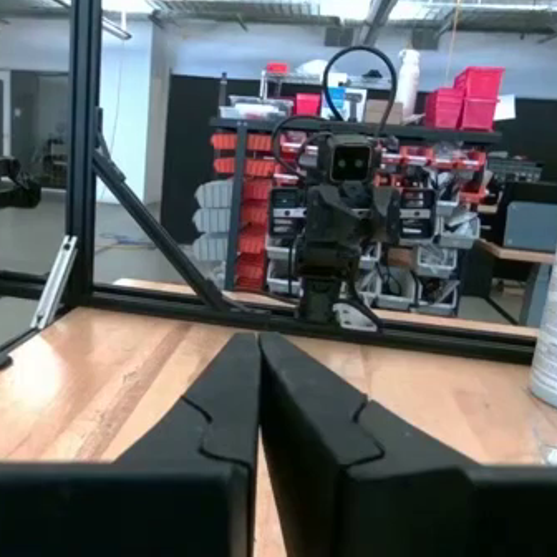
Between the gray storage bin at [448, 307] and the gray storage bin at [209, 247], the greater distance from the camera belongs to the gray storage bin at [209, 247].
